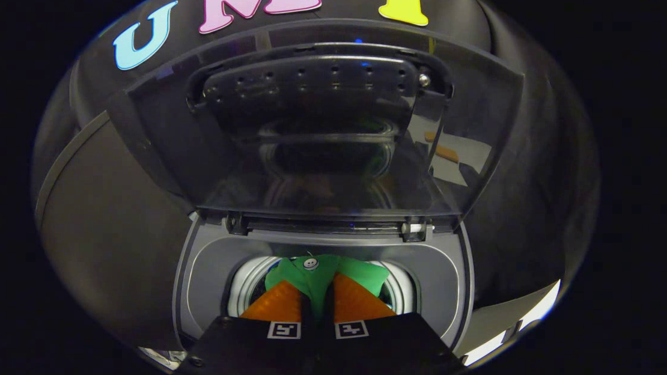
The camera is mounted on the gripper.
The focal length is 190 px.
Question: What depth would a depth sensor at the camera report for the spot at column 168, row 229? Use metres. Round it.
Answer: 0.23 metres or so.

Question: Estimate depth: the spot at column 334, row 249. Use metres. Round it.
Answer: 0.27 metres.

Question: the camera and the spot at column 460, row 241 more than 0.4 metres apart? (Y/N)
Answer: N

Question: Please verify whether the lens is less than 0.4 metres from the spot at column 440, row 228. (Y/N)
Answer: Y

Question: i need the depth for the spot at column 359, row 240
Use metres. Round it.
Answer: 0.27 metres or so.

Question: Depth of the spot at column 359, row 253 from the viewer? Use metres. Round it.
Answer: 0.28 metres or so.

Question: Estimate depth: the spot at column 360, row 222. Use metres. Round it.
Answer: Estimated at 0.28 metres.

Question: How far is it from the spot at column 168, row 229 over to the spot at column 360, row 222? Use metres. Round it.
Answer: Around 0.32 metres.

